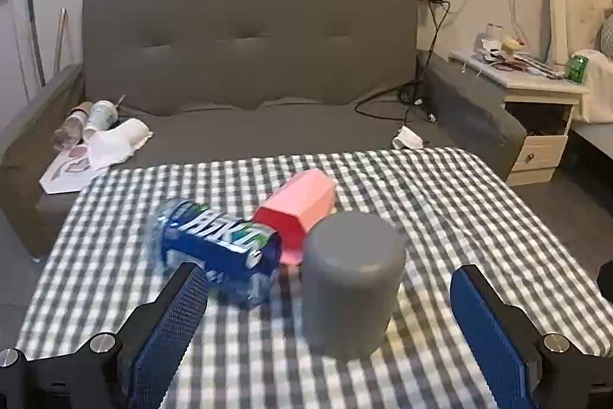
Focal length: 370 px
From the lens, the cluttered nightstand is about 1157 mm away.
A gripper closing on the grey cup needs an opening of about 65 mm.
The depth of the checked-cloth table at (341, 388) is 238 mm.
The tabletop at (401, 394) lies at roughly 232 mm from the camera.
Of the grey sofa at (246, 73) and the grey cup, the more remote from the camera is the grey sofa.
